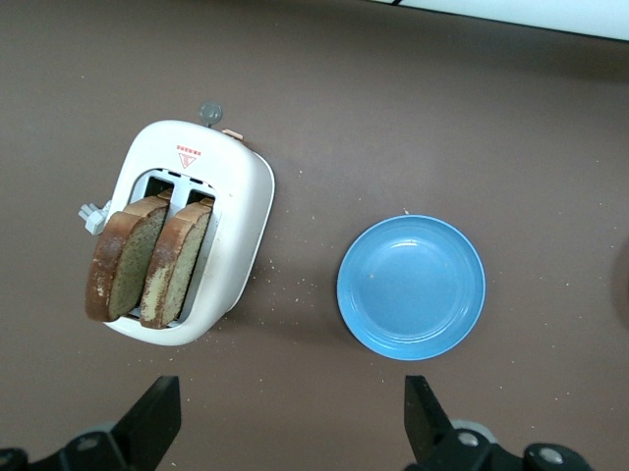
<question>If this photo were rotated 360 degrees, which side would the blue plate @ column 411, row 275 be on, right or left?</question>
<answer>right</answer>
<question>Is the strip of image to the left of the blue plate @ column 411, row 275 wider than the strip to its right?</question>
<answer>yes</answer>
